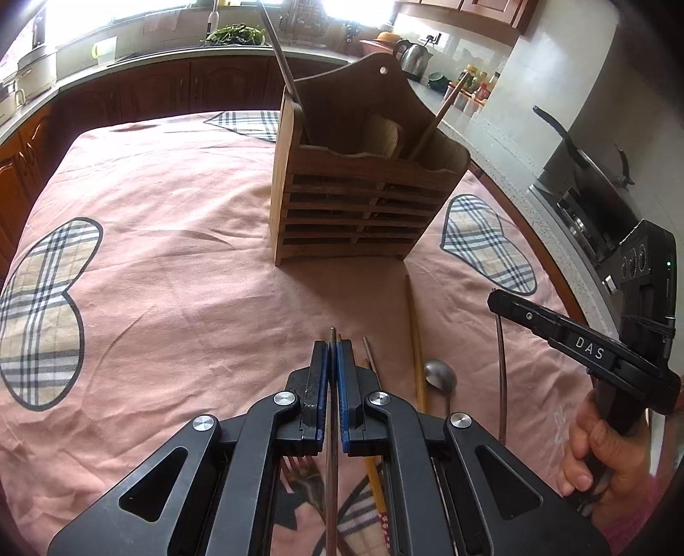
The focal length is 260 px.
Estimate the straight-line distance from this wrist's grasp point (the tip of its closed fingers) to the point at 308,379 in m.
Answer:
0.045

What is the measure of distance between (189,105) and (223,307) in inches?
47.04

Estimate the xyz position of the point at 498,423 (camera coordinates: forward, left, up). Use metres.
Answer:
(0.185, -0.160, -0.135)

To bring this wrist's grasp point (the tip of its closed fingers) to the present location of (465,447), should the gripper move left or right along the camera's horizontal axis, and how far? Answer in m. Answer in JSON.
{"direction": "right", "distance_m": 0.034}

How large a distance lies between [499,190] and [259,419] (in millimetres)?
598

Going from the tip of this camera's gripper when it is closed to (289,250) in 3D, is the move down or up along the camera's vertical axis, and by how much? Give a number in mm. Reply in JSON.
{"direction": "up", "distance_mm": 60}

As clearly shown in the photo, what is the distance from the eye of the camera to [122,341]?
0.149 meters

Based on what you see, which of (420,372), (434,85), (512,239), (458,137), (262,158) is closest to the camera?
(420,372)

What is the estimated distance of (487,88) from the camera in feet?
2.502

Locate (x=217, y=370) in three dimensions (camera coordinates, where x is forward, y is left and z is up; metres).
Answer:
(0.164, 0.077, -0.062)

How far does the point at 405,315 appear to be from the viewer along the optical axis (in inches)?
9.15

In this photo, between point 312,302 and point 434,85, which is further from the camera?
point 434,85

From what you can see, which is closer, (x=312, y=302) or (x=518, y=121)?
(x=312, y=302)

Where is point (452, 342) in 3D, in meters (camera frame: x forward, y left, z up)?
(0.227, -0.117, -0.059)

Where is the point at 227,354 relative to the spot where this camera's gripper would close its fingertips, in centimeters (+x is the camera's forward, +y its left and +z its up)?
(4.3, 7.2, -1.7)

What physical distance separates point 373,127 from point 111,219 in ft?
0.889

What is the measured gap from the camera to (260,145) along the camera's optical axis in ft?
1.107

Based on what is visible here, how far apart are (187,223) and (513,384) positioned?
36.8cm

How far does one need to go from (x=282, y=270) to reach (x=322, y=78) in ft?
0.535

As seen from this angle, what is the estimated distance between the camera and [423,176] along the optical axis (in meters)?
0.182

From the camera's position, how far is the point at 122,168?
0.821 feet

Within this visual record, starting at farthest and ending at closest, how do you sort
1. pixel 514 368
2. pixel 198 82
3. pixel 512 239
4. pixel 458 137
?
pixel 198 82 > pixel 458 137 > pixel 512 239 > pixel 514 368

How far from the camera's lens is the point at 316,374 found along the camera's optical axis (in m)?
0.087

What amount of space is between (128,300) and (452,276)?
323 millimetres

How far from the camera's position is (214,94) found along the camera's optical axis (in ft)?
2.887

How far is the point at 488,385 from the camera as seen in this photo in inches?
8.11

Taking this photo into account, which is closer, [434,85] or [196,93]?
[196,93]
